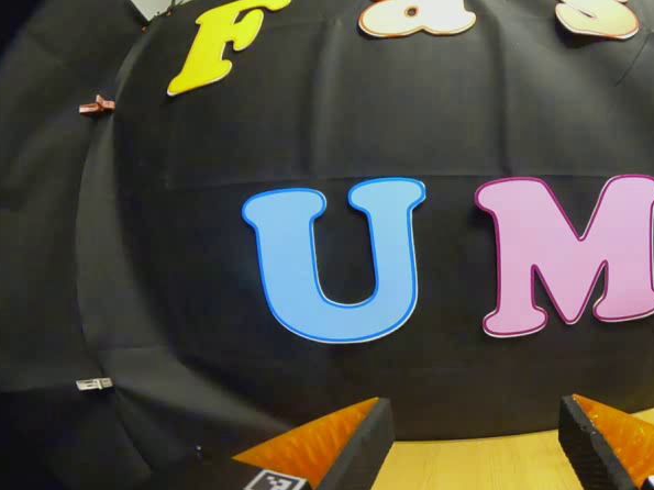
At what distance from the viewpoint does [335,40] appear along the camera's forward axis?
0.607 meters

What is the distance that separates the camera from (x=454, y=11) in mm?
525

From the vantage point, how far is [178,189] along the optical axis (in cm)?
72.0

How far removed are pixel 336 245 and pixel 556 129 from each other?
1.486 ft

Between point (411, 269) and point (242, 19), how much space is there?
797 millimetres

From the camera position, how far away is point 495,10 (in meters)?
0.497

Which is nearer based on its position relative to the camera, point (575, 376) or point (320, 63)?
point (575, 376)

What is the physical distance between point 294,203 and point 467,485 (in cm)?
65.7

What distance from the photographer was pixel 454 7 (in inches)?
20.67

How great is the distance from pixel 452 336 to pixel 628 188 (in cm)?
44.4

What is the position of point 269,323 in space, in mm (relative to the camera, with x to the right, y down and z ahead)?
(-119, 166, 667)

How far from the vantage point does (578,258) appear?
0.473 metres

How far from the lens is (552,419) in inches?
20.46

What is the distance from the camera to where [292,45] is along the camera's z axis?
0.641 m

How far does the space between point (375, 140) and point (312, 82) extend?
0.639 feet

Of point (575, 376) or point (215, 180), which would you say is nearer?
point (575, 376)

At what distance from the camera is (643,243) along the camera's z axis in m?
0.428

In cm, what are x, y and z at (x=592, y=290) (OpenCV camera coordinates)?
(44.7, 9.4, 47.1)

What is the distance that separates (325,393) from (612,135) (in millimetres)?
799

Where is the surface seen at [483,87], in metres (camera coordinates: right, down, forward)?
(0.247, -0.319, 0.514)
